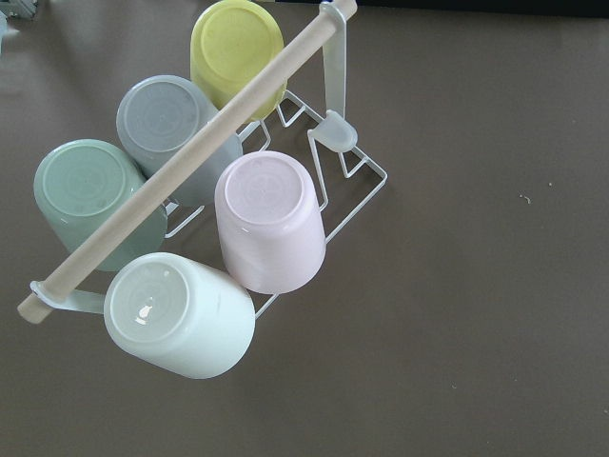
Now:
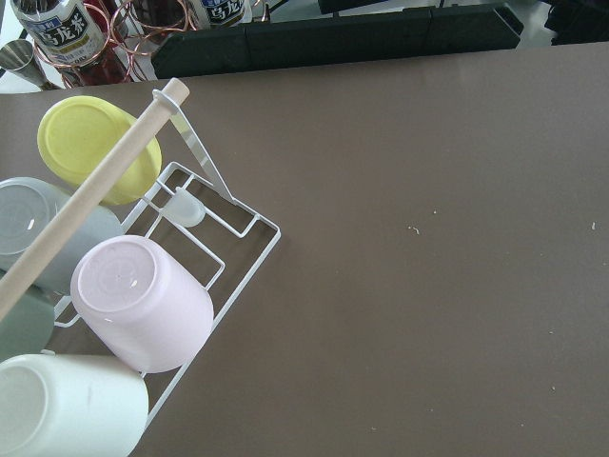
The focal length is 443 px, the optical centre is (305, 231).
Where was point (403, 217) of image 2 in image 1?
[516, 184]
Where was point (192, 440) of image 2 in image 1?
[274, 366]
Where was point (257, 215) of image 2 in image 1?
[365, 158]
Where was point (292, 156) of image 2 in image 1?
[407, 103]
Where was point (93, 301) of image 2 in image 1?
[238, 210]
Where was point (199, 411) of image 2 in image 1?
[283, 340]
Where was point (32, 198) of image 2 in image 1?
[183, 98]
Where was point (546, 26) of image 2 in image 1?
out of view
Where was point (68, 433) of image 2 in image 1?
[200, 334]
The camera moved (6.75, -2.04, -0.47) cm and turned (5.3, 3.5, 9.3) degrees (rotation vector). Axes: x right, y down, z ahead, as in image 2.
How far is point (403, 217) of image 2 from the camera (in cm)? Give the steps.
In image 1: (516, 184)
Lens distortion: small
Without the rotation = (516, 184) rotated by (-5.3, -3.5, -9.3) degrees = (475, 196)
Parallax in x = 475 - 403 = 72 px
Pixels from centre = 475 - 305 = 170 px
Depth = (focal length × move right - pixels from centre × move ahead) / parallax = (443 × 6.75 - 170 × (-0.47)) / 72 = (2990.25 - (-79.9)) / 72 = 3070.15 / 72 = 42.6 cm
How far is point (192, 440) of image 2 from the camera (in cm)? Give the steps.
In image 1: (274, 366)
Lens distortion: small
Without the rotation = (274, 366) rotated by (-5.3, -3.5, -9.3) degrees = (272, 418)
Parallax in x = 272 - 192 = 80 px
Pixels from centre = 272 - 305 = -33 px
Depth = (focal length × move right - pixels from centre × move ahead) / parallax = (443 × 6.75 - (-33) × (-0.47)) / 80 = (2990.25 - 15.51) / 80 = 2974.74 / 80 = 37.2 cm
